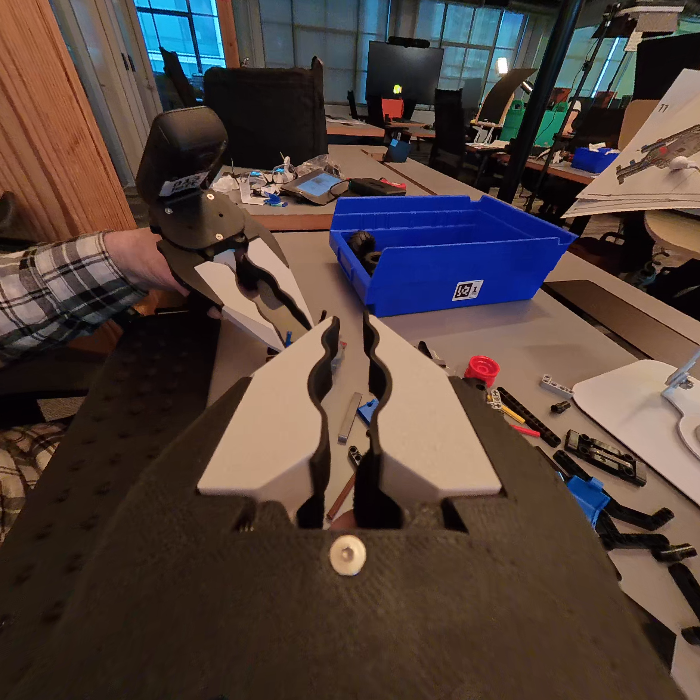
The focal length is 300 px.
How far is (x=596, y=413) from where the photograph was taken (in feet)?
0.97

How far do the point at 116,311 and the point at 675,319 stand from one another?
0.76 metres

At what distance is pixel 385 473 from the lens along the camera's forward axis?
7.2cm

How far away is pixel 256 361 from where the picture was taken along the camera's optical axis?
331 millimetres

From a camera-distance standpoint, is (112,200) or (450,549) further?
(112,200)

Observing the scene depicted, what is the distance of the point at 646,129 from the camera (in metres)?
0.29

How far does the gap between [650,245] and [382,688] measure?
8.777 ft

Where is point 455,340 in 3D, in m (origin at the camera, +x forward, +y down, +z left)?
(0.381, -0.013, -0.133)

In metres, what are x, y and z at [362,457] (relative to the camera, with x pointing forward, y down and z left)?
(0.247, 0.087, -0.010)

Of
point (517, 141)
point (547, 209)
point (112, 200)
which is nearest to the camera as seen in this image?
point (112, 200)

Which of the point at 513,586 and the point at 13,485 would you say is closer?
the point at 513,586

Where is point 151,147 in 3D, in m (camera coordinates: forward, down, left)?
(0.203, -0.137, 0.135)

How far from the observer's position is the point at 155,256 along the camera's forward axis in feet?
0.96

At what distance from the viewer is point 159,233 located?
0.25 m

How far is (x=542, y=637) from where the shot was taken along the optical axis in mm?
42

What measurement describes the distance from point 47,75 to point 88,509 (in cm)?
58.0

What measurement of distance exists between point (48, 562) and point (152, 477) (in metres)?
0.19

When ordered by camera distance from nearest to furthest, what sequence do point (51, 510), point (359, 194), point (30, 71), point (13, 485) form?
point (51, 510), point (13, 485), point (30, 71), point (359, 194)

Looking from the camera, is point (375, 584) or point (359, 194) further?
point (359, 194)

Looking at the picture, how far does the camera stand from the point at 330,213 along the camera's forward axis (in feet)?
2.11

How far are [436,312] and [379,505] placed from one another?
0.29m

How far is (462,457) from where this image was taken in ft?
0.23

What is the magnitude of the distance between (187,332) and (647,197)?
18.03 inches
